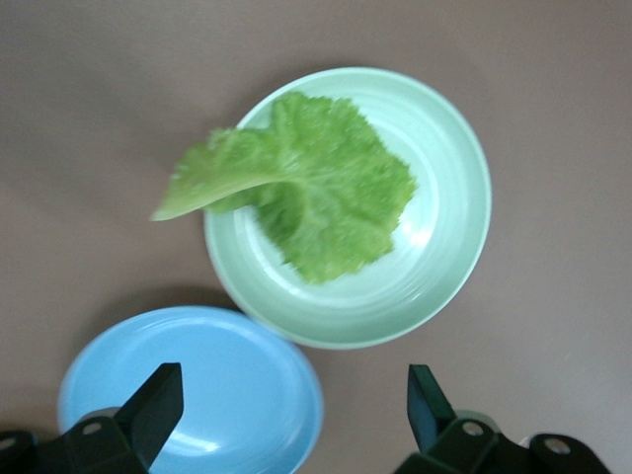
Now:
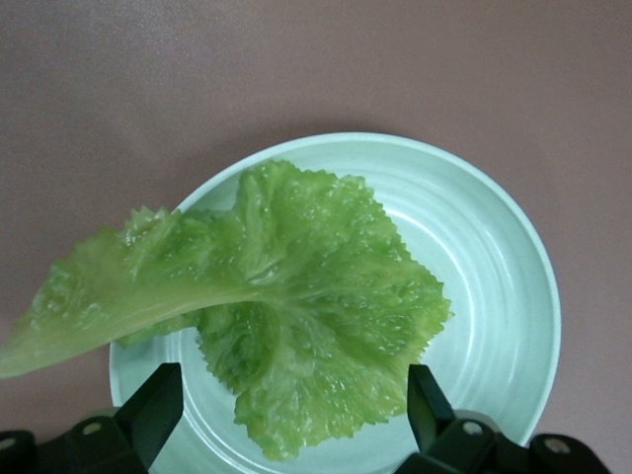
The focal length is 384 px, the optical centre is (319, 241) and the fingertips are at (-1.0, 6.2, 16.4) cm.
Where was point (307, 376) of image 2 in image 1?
[324, 227]
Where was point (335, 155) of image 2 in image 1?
[330, 85]
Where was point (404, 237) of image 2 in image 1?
[381, 138]
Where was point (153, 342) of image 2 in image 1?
[229, 214]
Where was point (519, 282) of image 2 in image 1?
[462, 163]
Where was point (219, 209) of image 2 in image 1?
[261, 127]
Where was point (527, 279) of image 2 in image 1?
[467, 161]
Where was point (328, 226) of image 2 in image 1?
[330, 133]
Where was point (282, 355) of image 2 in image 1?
[307, 215]
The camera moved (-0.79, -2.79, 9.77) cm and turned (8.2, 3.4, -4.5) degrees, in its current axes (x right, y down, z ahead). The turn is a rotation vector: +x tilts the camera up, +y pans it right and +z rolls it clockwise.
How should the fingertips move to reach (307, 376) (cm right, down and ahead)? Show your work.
Match in image 1: (324, 227)
Lens distortion: small
With the camera's turn undone = (324, 227) rotated by (-8.2, -3.4, 4.5) degrees = (300, 282)
Parallax in y = 282 - 376 = -94 px
Pixels from centre = 282 - 241 = 41 px
Depth = (focal length * move down - pixels from centre * move ahead) / parallax = (384 * (-2.79) - 41 * 9.77) / (-94) = (-1071.36 - 400.57) / (-94) = -1471.93 / (-94) = 15.7 cm
Right of the camera = (x - centre x) * depth / focal length = (307 - 319) * 15.7 / 384 = -0.5 cm
Down from the camera = (y - centre y) * depth / focal length = (376 - 241) * 15.7 / 384 = 5.5 cm
From the fingertips = (right, down, depth) - fingertips = (-0.5, 5.5, 15.7) - (-1.0, 6.2, 16.4) = (0.5, -0.7, -0.7) cm
Between the fingers? yes
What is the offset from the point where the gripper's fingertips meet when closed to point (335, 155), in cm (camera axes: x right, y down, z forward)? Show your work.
Match in image 1: (330, 85)
Lens distortion: small
With the camera's turn undone = (330, 85) rotated by (-8.2, -3.4, 4.5) degrees = (317, 146)
Parallax in x = 317 - 335 = -18 px
Pixels from centre = 317 - 319 = -2 px
Depth = (focal length * move right - pixels from centre * move ahead) / parallax = (384 * (-0.79) - (-2) * 9.77) / (-18) = (-303.36 - (-19.54)) / (-18) = -283.82 / (-18) = 15.8 cm
Right of the camera = (x - centre x) * depth / focal length = (335 - 319) * 15.8 / 384 = 0.7 cm
Down from the camera = (y - centre y) * depth / focal length = (155 - 241) * 15.8 / 384 = -3.5 cm
From the fingertips = (right, down, depth) - fingertips = (0.7, -3.5, 15.8) - (-1.0, 6.2, 16.4) = (1.7, -9.7, -0.6) cm
Between the fingers? no
